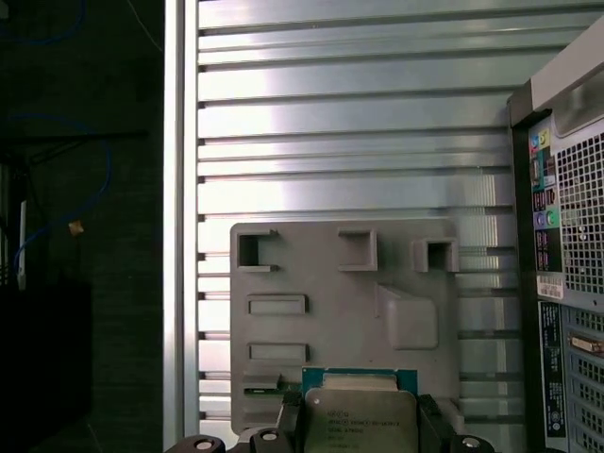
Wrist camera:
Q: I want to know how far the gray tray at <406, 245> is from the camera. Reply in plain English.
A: From the viewpoint of this photo, the gray tray at <406, 245> is 0.359 meters away.
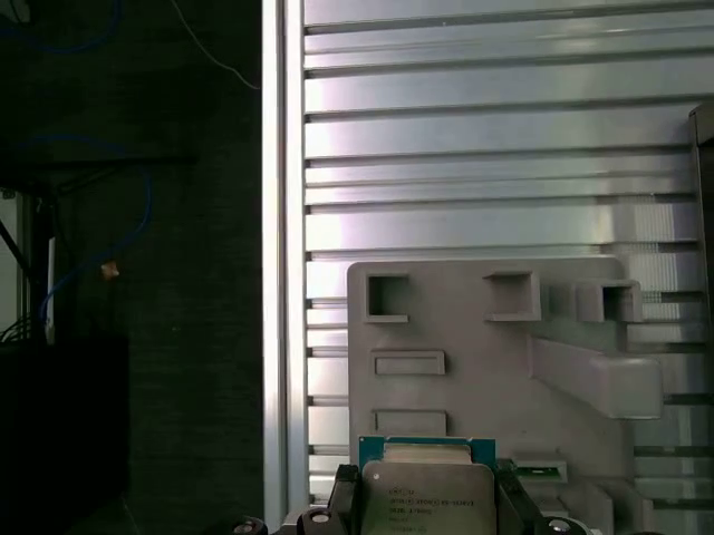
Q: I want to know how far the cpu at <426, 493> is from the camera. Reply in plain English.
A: From the viewpoint of this photo, the cpu at <426, 493> is 0.117 meters away.
